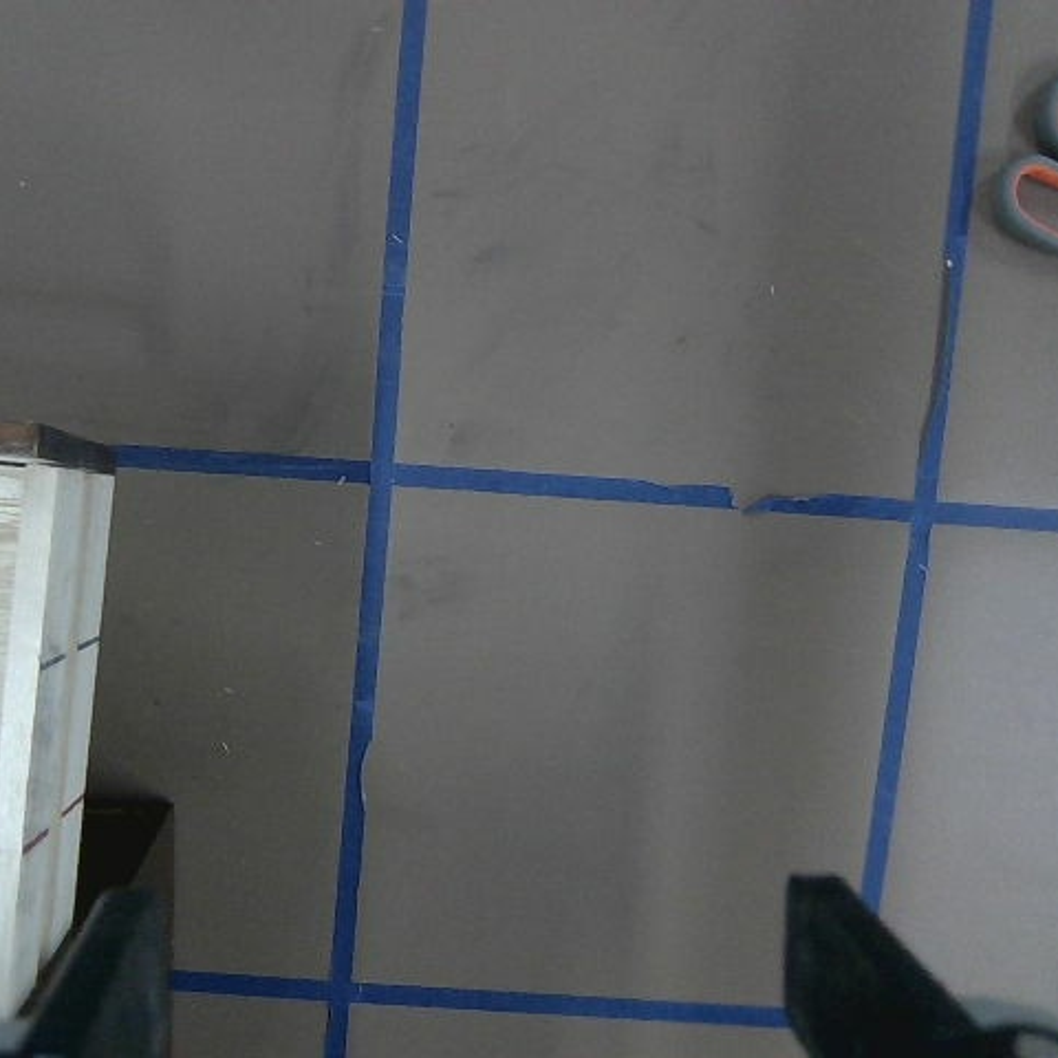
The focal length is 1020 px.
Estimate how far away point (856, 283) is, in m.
0.44
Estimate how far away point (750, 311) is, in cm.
43.8
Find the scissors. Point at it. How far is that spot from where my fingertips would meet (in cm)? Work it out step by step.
Where the fingertips would meet: at (466, 901), depth ≈ 16.0 cm
Scissors: at (1054, 109), depth ≈ 42.0 cm
Ahead = object depth − fingertip depth = 42.0 − 16.0 = 26.0 cm
Right of the fingertips ≈ 26.3 cm
Down from the fingertips ≈ -23.3 cm
Distance = √(ahead² + right² + down²) = √(26.0² + 26.3² + (-23.3)²) = 43.7 cm
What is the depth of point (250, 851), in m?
0.46
